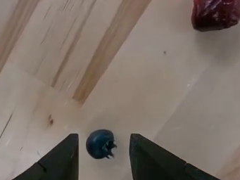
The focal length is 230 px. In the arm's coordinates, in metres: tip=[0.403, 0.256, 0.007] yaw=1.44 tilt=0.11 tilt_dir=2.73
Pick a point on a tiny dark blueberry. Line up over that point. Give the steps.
Tiny dark blueberry: pixel (100, 145)
Where the gripper would land: (107, 141)
Gap right in the picture ≈ -0.004 m
Gap up in the picture ≈ -0.002 m
Picture right, in the arm's axes = (cos(yaw), sin(yaw)) = (cos(1.44), sin(1.44)) = (0.130, 0.991)
Picture up, in the arm's axes = (-sin(yaw), cos(yaw)) = (-0.991, 0.130)
Move = gap right · picture right + gap up · picture up = -0.004 · (0.130, 0.991) + (-0.002) · (-0.991, 0.130) = (0.001, -0.004) m
New position = tip + move = (0.403, 0.256) + (0.001, -0.004) = (0.404, 0.252) m
Length of the move = √(0.001² + (-0.004)²) = 0.004 m
Lined up before moving (within 0.02 m)? 0.004 < 0.02, so yes
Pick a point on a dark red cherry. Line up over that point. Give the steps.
Dark red cherry: pixel (218, 7)
Where the gripper would land: (107, 141)
Gap right in the picture ≈ 0.043 m
Gap up in the picture ≈ 0.062 m
Picture right, in the arm's axes = (cos(yaw), sin(yaw)) = (cos(1.44), sin(1.44)) = (0.130, 0.991)
Picture up, in the arm's axes = (-sin(yaw), cos(yaw)) = (-0.991, 0.130)
Move = gap right · picture right + gap up · picture up = 0.043 · (0.130, 0.991) + 0.062 · (-0.991, 0.130) = (-0.056, 0.051) m
New position = tip + move = (0.403, 0.256) + (-0.056, 0.051) = (0.347, 0.307) m
Length of the move = √((-0.056)² + 0.051²) = 0.076 m
Lined up before moving (within 0.02 m)? 0.076 ≥ 0.02, so no
